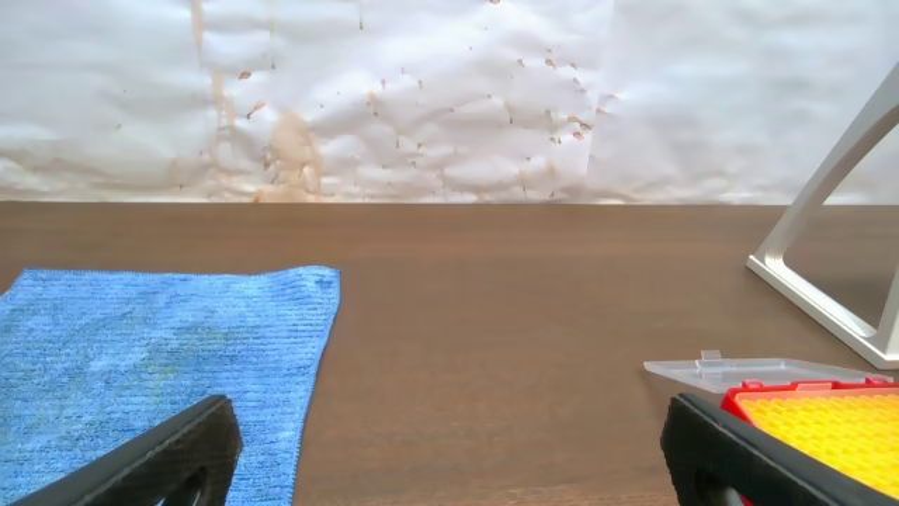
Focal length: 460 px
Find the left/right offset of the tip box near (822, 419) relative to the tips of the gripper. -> 201 mm to the right
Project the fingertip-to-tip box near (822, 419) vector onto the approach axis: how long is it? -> 122 mm
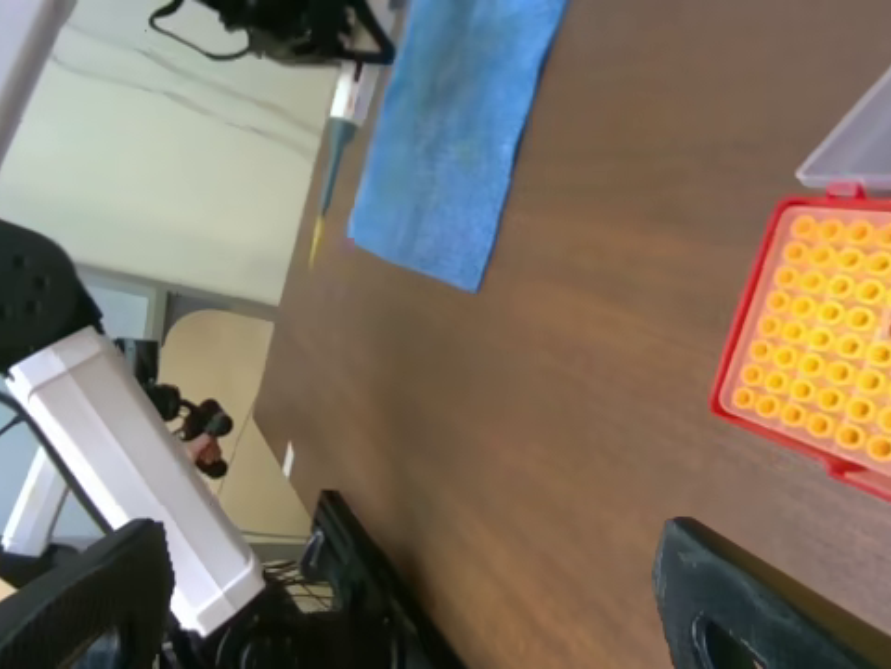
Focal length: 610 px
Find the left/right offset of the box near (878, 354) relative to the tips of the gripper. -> 145 mm to the right
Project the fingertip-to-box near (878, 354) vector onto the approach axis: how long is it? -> 94 mm
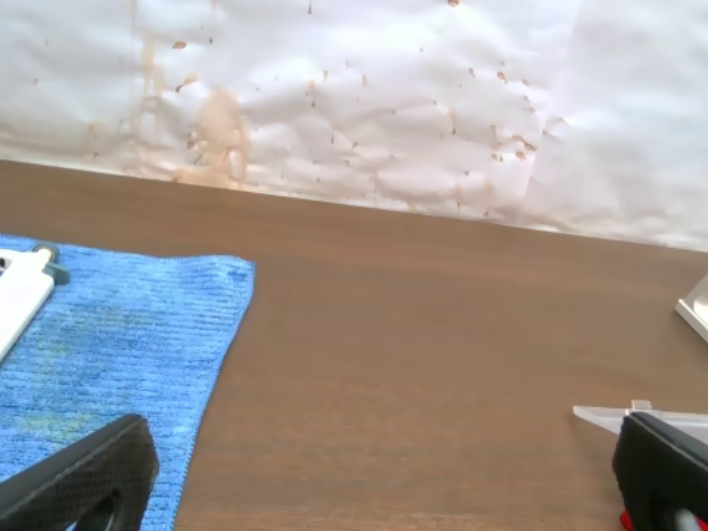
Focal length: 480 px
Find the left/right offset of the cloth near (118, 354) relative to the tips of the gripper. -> 189 mm to the left
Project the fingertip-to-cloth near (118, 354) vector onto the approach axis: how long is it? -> 185 mm
